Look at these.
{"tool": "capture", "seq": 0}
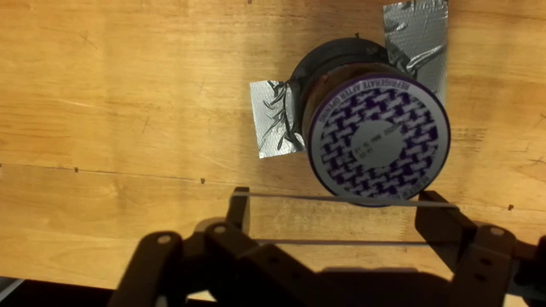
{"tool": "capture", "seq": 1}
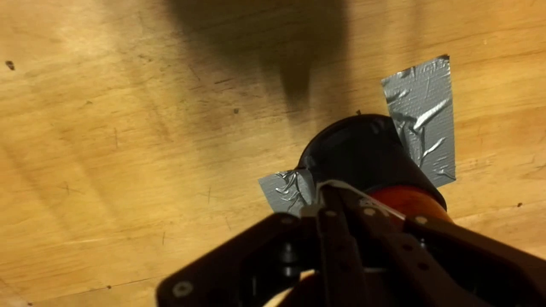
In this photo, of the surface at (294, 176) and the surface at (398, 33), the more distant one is the surface at (294, 176).
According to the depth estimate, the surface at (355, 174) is 211 millimetres from the camera.
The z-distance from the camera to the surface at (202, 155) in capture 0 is 303 millimetres.
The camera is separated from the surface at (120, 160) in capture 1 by 245 millimetres.
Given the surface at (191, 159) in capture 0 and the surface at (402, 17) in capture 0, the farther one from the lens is the surface at (191, 159) in capture 0.
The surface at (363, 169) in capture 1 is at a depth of 211 millimetres.
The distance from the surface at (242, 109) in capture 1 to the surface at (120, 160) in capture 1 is 105 millimetres.
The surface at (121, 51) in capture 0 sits 281 millimetres from the camera.
